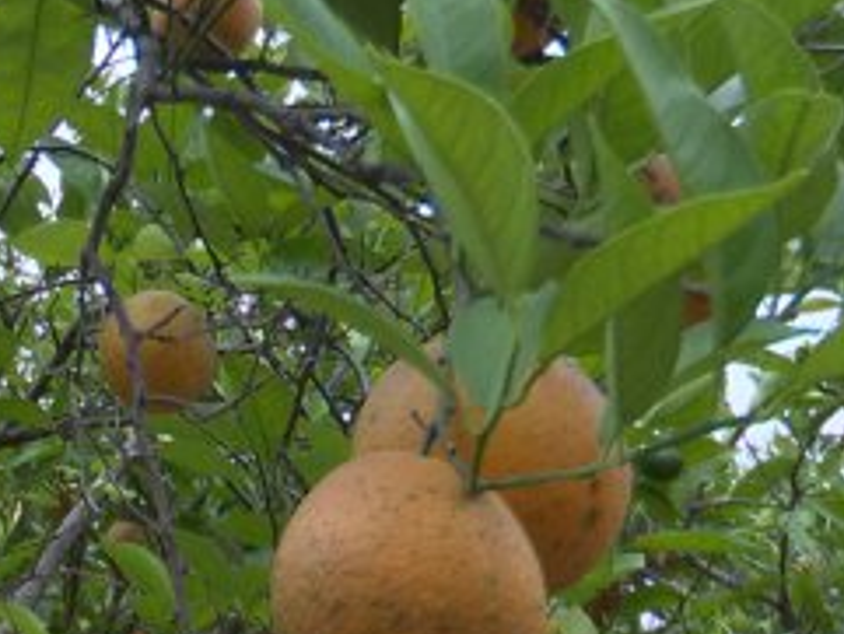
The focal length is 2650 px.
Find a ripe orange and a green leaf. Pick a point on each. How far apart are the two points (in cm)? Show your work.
Ripe orange: at (407, 597), depth ~ 67.4 cm
Green leaf: at (649, 257), depth ~ 63.5 cm
Gap in the image plane ~ 10.2 cm
Depth gap = 67.4 - 63.5 = 3.9 cm
Distance = sqrt(gap in the image plane**2 + depth gap**2) = sqrt(10.2**2 + 3.9**2) = 10.9 cm
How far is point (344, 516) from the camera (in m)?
0.69
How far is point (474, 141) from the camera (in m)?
0.63
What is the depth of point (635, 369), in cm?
68.0
